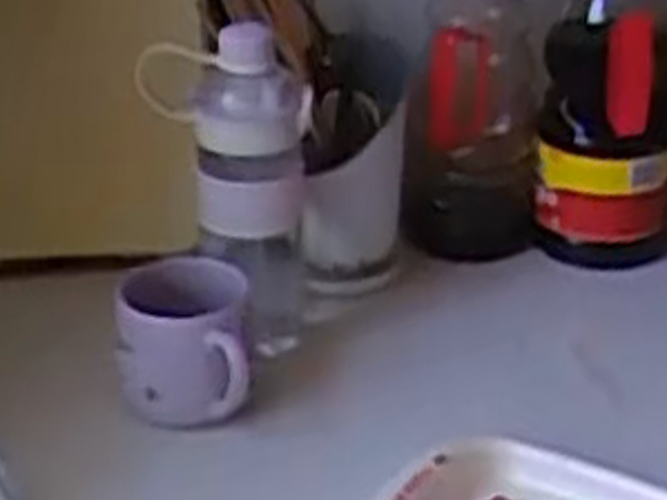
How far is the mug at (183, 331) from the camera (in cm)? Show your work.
Edges: (186, 255), (184, 428)
Physical span ≈ 11.5 cm
Apparent span = sqrt((186 - 184)^2 + (428 - 255)^2) = 173 px
Focal length ≈ 1490 px
Distance = focal length * physical span / apparent span = 1490 * 11.5 / 173 = 99.0 cm
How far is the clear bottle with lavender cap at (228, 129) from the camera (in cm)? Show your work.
Edges: (243, 20), (243, 240)
Physical span ≈ 14.8 cm
Apparent span = 240 - 20 = 220 px
Distance = focal length * physical span / apparent span = 1490 * 14.8 / 220 = 100.2 cm
